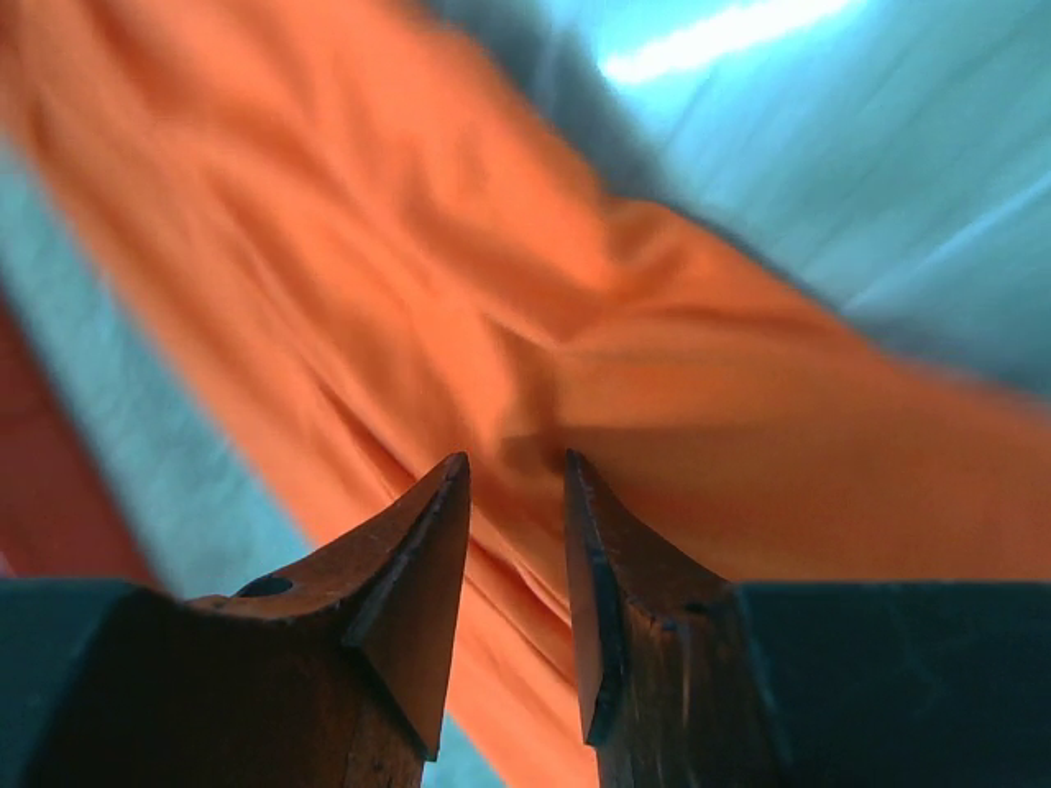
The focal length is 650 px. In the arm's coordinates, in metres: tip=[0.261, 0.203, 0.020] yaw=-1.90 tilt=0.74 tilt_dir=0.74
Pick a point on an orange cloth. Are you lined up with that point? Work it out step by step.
Orange cloth: at (378, 266)
Where the gripper would land if lowered straight down: (527, 461)
Gap right in the picture ≈ -0.052 m
Gap up in the picture ≈ 0.035 m
Picture right, in the arm's axes = (cos(yaw), sin(yaw)) = (cos(-1.90), sin(-1.90)) = (-0.323, -0.946)
Picture up, in the arm's axes = (-sin(yaw), cos(yaw)) = (0.946, -0.323)
Move = gap right · picture right + gap up · picture up = -0.052 · (-0.323, -0.946) + 0.035 · (0.946, -0.323) = (0.050, 0.038) m
Goal = tip + move = (0.261, 0.203) + (0.050, 0.038) = (0.311, 0.241) m
Length of the move = √(0.050² + 0.038²) = 0.063 m
Lined up (within 0.02 m)? 0.063 ≥ 0.02, so no
